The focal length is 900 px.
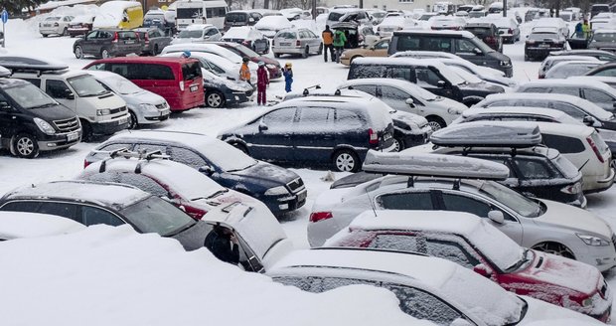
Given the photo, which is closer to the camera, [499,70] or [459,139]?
[459,139]

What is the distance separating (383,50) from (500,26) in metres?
15.2

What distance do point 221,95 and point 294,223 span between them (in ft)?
39.9

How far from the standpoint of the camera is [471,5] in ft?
257

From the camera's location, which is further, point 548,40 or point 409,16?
point 409,16

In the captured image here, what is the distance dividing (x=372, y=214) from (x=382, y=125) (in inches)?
292

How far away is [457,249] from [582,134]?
22.4ft

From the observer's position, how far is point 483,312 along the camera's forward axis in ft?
23.6

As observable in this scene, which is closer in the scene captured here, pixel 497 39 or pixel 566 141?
pixel 566 141

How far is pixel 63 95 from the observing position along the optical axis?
67.5ft

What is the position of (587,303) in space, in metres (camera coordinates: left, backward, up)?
(-2.71, -8.77, -1.36)

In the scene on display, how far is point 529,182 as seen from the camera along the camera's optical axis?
13.1m

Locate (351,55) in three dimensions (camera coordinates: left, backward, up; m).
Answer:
(-1.67, -35.00, 4.17)

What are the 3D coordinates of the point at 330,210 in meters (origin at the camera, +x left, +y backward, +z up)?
(-0.29, -11.56, -0.60)

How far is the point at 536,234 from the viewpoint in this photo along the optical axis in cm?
1080

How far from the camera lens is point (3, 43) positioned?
41812mm

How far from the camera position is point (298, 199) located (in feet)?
47.0

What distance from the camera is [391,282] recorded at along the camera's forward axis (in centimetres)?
715

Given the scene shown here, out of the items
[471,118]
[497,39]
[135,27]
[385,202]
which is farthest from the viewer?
[135,27]

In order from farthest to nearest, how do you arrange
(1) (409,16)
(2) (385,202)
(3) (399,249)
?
1. (1) (409,16)
2. (2) (385,202)
3. (3) (399,249)

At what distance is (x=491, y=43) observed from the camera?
1495 inches

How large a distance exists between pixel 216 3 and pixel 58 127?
35.9 metres

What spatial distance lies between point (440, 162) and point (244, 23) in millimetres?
42329
